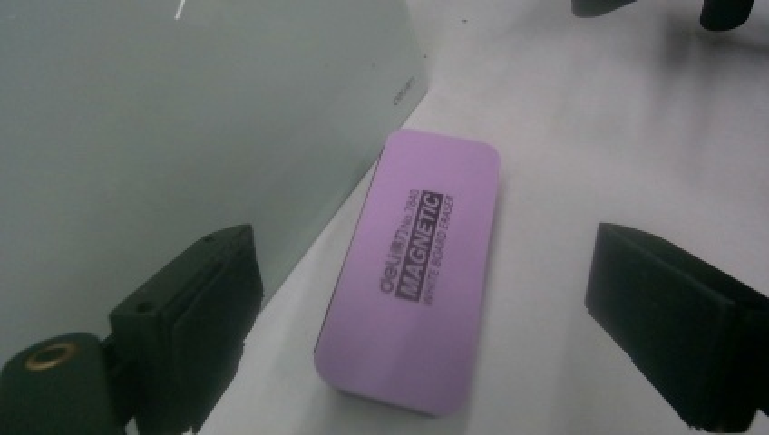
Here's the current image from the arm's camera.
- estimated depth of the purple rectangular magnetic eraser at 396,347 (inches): 5.1
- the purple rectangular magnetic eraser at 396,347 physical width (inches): 2.0
